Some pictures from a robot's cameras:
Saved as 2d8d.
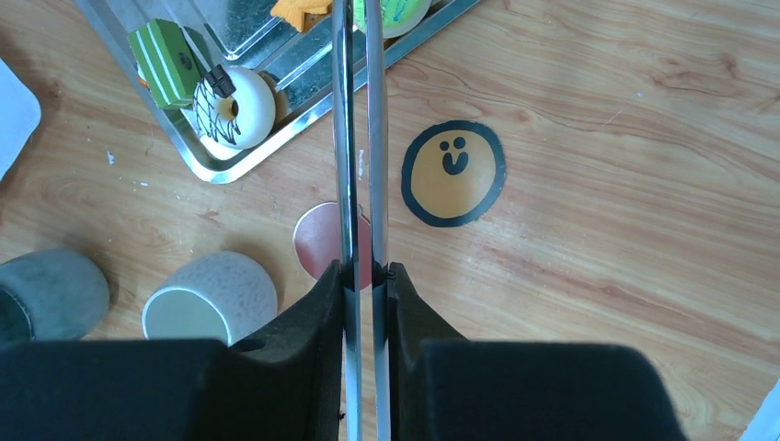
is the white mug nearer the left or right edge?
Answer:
Left.
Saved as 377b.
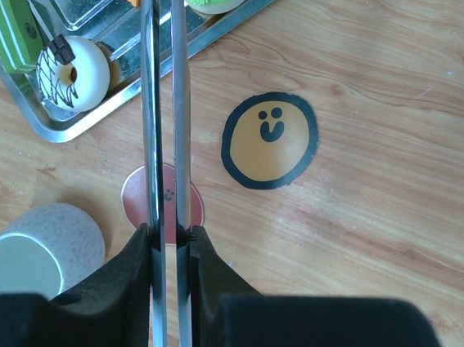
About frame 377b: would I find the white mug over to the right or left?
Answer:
Left.
